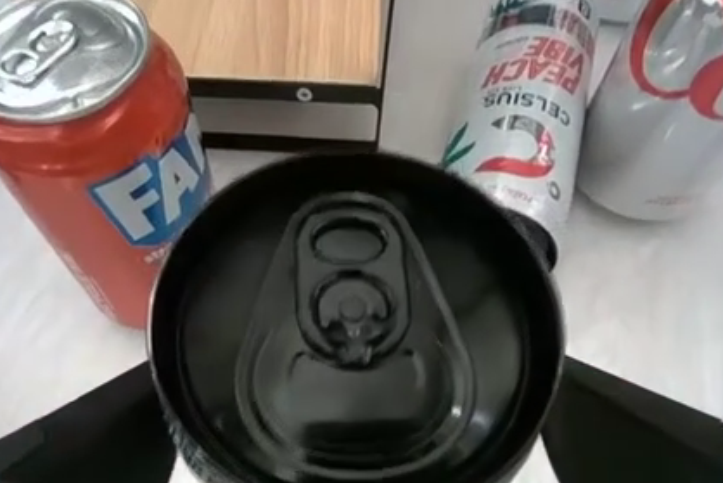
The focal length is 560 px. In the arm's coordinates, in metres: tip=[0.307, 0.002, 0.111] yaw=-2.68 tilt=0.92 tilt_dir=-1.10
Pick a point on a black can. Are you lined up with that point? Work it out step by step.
Black can: pixel (350, 333)
Spot straight below the gripper: (355, 374)
Gap right in the image ≈ -0.004 m
Gap up in the image ≈ -0.007 m, after correcting for the viewing angle (in raw pixels, the point is above the landing spot)
Image right, in the arm's axes = (cos(yaw), sin(yaw)) = (cos(-2.68), sin(-2.68)) = (-0.895, -0.445)
Image up, in the arm's axes = (-sin(yaw), cos(yaw)) = (0.445, -0.895)
Move = gap right · image right + gap up · image up = -0.004 · (-0.895, -0.445) + (-0.007) · (0.445, -0.895) = (0.000, 0.008) m
New position = tip + move = (0.307, 0.002) + (0.000, 0.008) = (0.307, 0.010) m
Length of the move = √(0.000² + 0.008²) = 0.008 m
Lined up (within 0.02 m)? 0.008 < 0.02, so yes
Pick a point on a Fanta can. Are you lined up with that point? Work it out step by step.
Fanta can: pixel (83, 132)
Spot straight below the gripper: (355, 374)
Gap right in the image ≈ -0.065 m
Gap up in the image ≈ 0.062 m
Image right, in the arm's axes = (cos(yaw), sin(yaw)) = (cos(-2.68), sin(-2.68)) = (-0.895, -0.445)
Image up, in the arm's axes = (-sin(yaw), cos(yaw)) = (0.445, -0.895)
Move = gap right · image right + gap up · image up = -0.065 · (-0.895, -0.445) + 0.062 · (0.445, -0.895) = (0.086, -0.027) m
New position = tip + move = (0.307, 0.002) + (0.086, -0.027) = (0.393, -0.025) m
Length of the move = √(0.086² + (-0.027)²) = 0.090 m
Lined up (within 0.02 m)? 0.090 ≥ 0.02, so no
